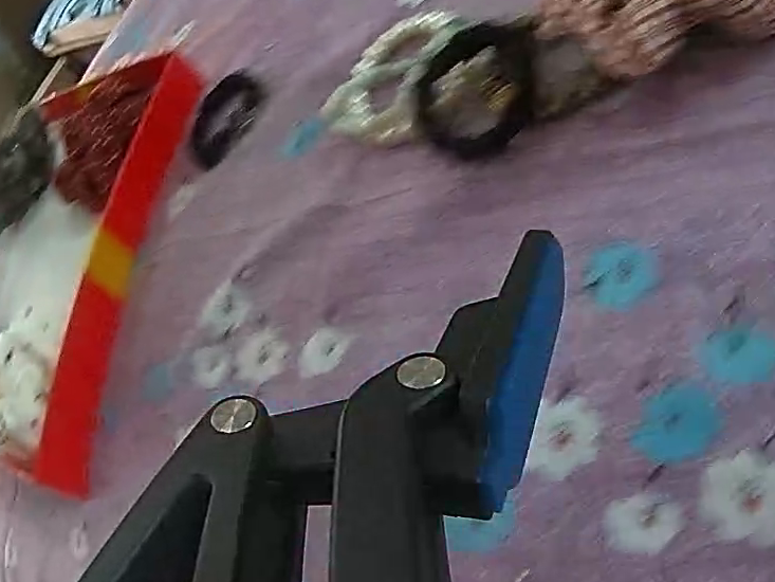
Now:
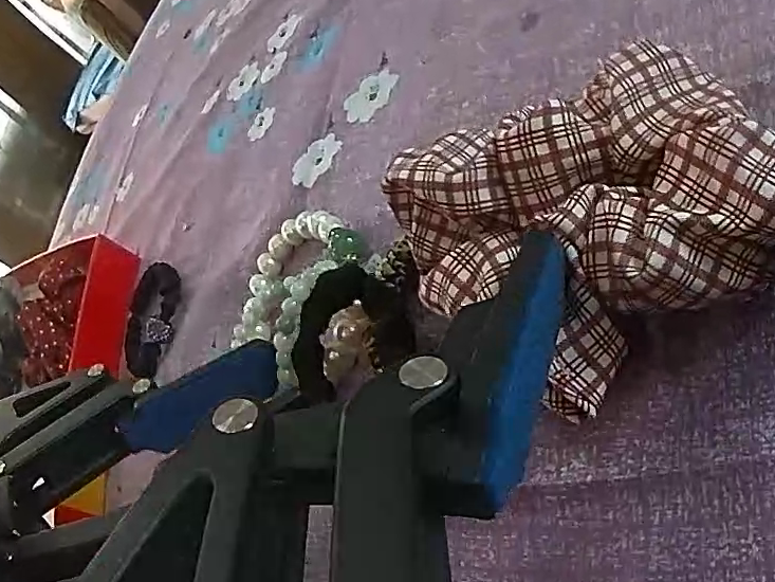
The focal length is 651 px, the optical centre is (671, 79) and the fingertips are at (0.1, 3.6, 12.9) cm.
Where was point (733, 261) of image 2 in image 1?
out of view
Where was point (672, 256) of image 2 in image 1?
out of view
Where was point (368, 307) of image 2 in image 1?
[498, 48]
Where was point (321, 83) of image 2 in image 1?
out of view
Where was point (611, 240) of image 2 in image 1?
out of view
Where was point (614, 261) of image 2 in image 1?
out of view
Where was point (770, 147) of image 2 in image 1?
out of view
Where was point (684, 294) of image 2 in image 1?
[738, 4]
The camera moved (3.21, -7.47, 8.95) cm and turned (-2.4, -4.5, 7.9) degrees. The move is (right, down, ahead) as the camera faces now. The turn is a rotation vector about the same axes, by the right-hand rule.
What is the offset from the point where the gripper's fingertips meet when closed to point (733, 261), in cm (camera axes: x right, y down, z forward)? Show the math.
In image 1: out of view, so can't triangulate
Depth by eye ≈ 11.6 cm
Right of the camera = (x − centre x) × depth ÷ focal length = (733 − 671) × 11.6 ÷ 651 = 1.1 cm
Down from the camera = (y − centre y) × depth ÷ focal length = (261 − 79) × 11.6 ÷ 651 = 3.2 cm
From the fingertips = (right, down, depth) − fingertips = (1.1, 3.2, 11.6) − (0.1, 3.6, 12.9) = (1.0, -0.4, -1.3) cm
Is that point where the fingertips would close? yes
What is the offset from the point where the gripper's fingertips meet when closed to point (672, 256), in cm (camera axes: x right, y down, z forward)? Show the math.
In image 1: out of view, so can't triangulate
Depth by eye ≈ 11.1 cm
Right of the camera = (x − centre x) × depth ÷ focal length = (672 − 671) × 11.1 ÷ 651 = 0.0 cm
Down from the camera = (y − centre y) × depth ÷ focal length = (256 − 79) × 11.1 ÷ 651 = 3.0 cm
From the fingertips = (right, down, depth) − fingertips = (0.0, 3.0, 11.1) − (0.1, 3.6, 12.9) = (-0.1, -0.6, -1.8) cm
Is that point where the fingertips would close? maybe
